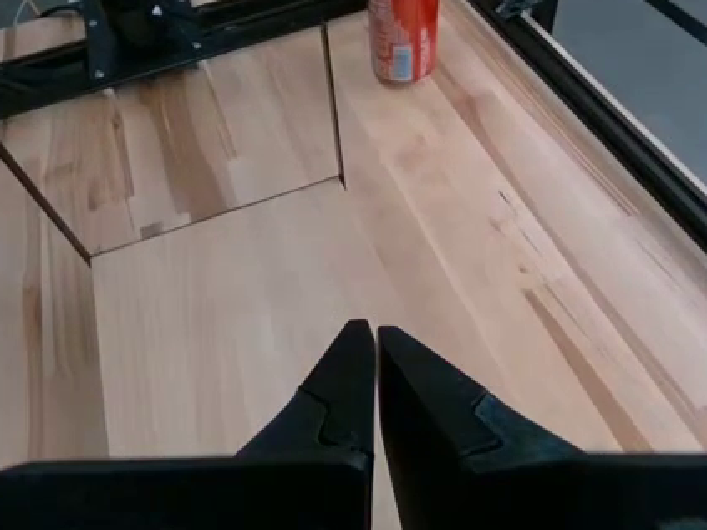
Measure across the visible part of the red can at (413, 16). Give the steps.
Real span: about 6.1 cm
Opposite edges: (370, 16), (437, 16)
Span in pixels = 437 - 370 = 67 px
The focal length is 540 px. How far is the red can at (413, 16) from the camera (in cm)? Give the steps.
Distance = focal length * real span / span in pixels = 540 * 6.1 / 67 = 49.2 cm
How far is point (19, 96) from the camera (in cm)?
57.6
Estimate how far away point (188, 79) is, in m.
0.591
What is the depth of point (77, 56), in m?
0.615
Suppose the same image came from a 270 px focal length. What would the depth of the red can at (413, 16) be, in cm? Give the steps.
Distance = focal length * real span / span in pixels = 270 * 6.1 / 67 = 24.6 cm
